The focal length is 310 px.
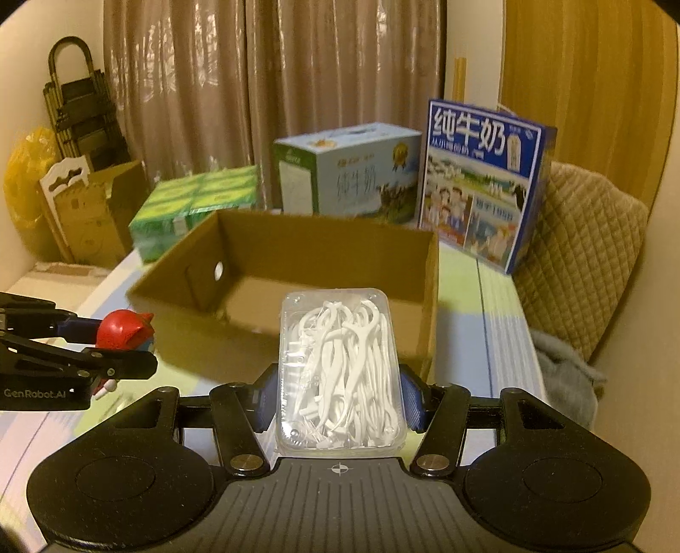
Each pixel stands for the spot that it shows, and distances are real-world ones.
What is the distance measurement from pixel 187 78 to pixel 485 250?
5.327 feet

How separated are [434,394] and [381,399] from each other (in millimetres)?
28

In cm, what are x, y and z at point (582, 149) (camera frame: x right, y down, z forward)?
(52.1, -31.1, 47.9)

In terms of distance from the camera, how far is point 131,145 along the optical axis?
4.930ft

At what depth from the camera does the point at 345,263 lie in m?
0.459

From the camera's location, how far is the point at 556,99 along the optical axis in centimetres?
43.5

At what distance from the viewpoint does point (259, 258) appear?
497 millimetres

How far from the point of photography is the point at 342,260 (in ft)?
1.501

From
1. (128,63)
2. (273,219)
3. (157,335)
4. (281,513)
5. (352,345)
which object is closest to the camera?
(281,513)

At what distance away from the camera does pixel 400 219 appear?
2.172 feet

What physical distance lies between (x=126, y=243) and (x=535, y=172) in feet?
4.437

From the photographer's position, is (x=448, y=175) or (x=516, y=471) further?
(x=448, y=175)

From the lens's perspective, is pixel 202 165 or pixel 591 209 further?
pixel 202 165

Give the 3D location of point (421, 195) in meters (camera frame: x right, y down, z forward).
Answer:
(0.166, -0.203, 0.612)

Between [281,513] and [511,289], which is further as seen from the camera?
[511,289]

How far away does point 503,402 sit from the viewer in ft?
0.256

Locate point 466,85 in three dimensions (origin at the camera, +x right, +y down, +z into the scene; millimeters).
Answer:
(365, -604, 722)

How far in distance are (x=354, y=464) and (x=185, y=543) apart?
1.43 inches

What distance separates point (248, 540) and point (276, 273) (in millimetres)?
485

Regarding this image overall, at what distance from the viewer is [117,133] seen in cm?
143.7

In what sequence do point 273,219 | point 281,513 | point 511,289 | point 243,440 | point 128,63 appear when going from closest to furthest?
point 281,513 < point 243,440 < point 273,219 < point 511,289 < point 128,63

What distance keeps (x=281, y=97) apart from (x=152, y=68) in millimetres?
813

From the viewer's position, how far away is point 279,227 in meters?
0.448
